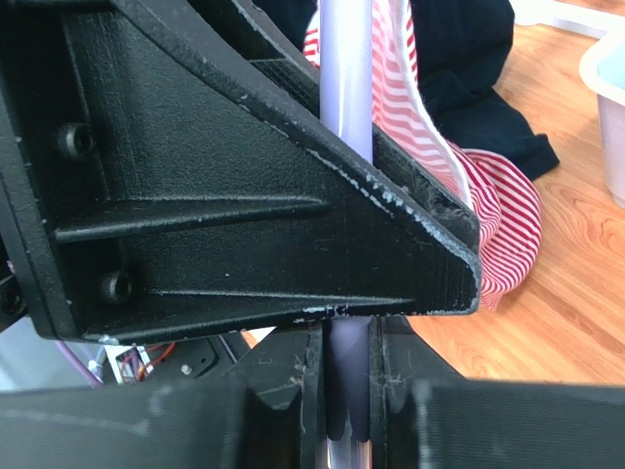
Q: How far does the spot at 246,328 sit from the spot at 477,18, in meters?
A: Around 0.584 m.
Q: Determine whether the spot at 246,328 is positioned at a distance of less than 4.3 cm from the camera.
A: No.
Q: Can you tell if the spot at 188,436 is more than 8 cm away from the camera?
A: No.
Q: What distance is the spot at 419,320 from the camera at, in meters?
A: Around 0.515 m.
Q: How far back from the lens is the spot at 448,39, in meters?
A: Around 0.577 m.
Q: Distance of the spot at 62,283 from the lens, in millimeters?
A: Around 94 mm.
